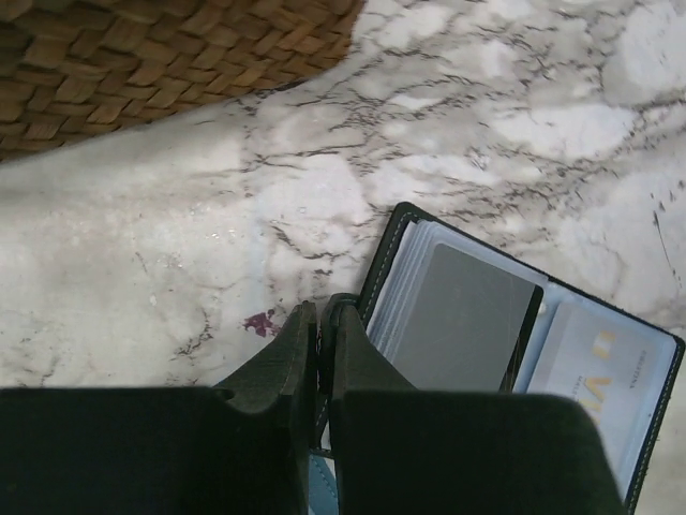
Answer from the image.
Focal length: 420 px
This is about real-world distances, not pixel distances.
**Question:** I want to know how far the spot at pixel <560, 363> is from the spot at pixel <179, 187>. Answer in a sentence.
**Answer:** From the spot at pixel <560, 363> to the spot at pixel <179, 187> it is 0.172 meters.

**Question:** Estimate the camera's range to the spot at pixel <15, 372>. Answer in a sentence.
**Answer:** The z-distance from the camera to the spot at pixel <15, 372> is 0.144 meters.

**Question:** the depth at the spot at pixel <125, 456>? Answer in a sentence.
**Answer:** Measured from the camera, the spot at pixel <125, 456> is 0.030 meters away.

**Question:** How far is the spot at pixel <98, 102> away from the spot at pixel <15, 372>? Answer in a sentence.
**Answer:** The distance of the spot at pixel <98, 102> from the spot at pixel <15, 372> is about 0.097 meters.

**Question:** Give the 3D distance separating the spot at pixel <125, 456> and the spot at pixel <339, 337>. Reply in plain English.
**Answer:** Straight-line distance, the spot at pixel <125, 456> to the spot at pixel <339, 337>: 0.079 meters.

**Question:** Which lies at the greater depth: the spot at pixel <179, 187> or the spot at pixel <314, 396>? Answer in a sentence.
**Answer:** Between the spot at pixel <179, 187> and the spot at pixel <314, 396>, the greater distance from the camera belongs to the spot at pixel <179, 187>.

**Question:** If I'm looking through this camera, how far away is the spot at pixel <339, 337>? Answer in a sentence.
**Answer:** The camera sees the spot at pixel <339, 337> at a depth of 0.108 meters.

